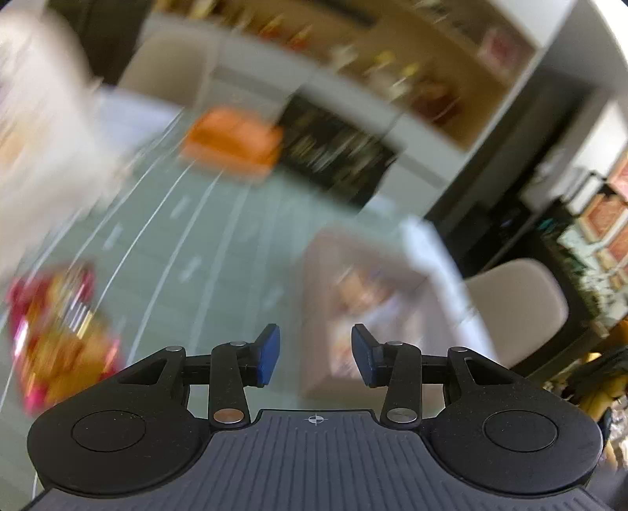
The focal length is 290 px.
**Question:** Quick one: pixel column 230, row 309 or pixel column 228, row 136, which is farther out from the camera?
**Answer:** Pixel column 228, row 136

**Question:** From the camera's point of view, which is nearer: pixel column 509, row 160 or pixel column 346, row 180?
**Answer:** Pixel column 346, row 180

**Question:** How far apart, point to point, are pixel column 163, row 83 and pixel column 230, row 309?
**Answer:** 111.4 cm

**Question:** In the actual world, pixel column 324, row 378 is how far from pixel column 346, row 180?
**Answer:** 41.4 cm

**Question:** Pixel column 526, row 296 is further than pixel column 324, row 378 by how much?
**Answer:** 57.7 cm

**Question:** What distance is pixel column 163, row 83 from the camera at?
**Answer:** 90.8 cm

